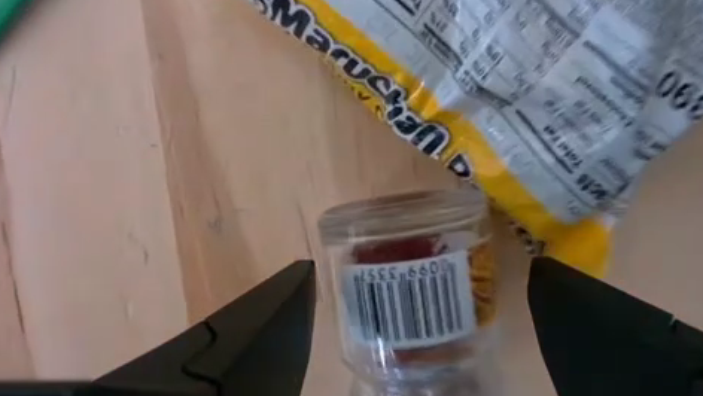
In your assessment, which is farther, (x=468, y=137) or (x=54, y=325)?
(x=54, y=325)

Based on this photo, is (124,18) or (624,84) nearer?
(624,84)

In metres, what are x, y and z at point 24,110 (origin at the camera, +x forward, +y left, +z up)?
(0.138, 0.090, 0.024)

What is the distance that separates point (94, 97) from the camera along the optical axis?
0.137 m

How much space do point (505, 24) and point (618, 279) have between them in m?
0.090

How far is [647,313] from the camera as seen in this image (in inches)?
2.90

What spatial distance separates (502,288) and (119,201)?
0.372 feet

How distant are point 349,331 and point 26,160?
0.338 ft

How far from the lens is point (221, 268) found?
0.142 meters

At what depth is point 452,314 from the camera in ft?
0.331

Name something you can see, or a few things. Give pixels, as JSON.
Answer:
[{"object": "small clear spice jar", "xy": [411, 311]}]

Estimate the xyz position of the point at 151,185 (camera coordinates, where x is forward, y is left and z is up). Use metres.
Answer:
(0.139, 0.056, 0.004)

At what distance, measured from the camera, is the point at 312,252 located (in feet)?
0.463

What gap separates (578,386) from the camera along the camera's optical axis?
0.083m

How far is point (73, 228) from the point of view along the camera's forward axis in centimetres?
14.0

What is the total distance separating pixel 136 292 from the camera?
0.142 meters

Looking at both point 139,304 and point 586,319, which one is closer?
point 586,319

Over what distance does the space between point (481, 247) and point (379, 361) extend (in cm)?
3.3
